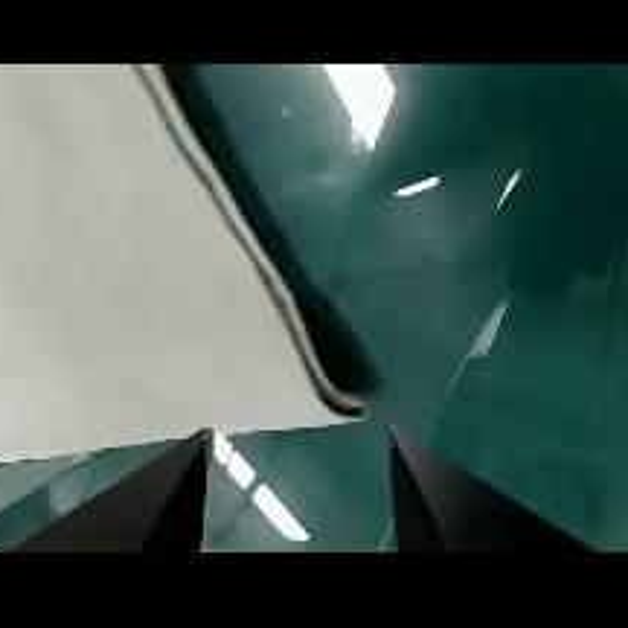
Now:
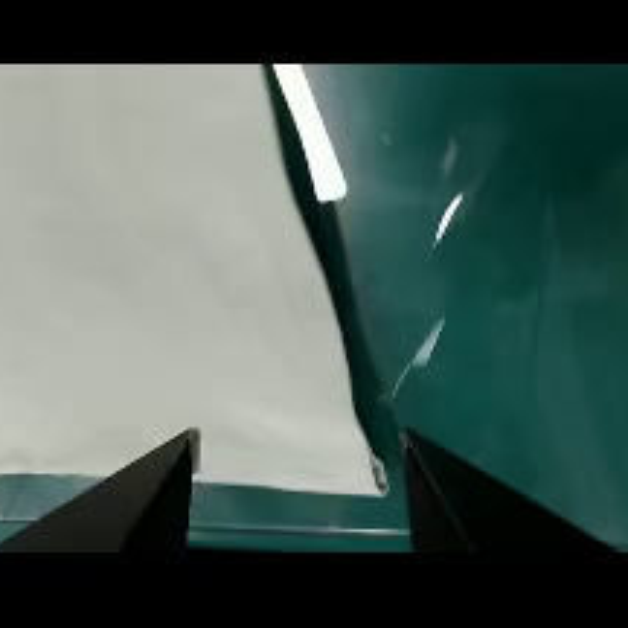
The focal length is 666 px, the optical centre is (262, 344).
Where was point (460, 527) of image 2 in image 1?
on the gripper
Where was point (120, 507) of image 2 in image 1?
on the gripper
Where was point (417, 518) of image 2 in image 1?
on the gripper
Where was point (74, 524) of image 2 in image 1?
on the gripper
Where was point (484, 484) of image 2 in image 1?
on the gripper
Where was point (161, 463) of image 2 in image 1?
on the gripper
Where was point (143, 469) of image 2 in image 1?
on the gripper
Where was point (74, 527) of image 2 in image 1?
on the gripper
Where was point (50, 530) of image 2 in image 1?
on the gripper
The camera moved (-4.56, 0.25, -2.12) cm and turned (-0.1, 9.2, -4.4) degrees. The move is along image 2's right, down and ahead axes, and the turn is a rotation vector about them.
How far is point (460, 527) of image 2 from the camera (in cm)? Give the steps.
Same point in image 1: it moves with the camera, so can't triangulate
Depth ≈ 12.7 cm
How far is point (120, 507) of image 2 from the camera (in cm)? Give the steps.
Same point in image 1: it moves with the camera, so can't triangulate
Depth ≈ 12.0 cm
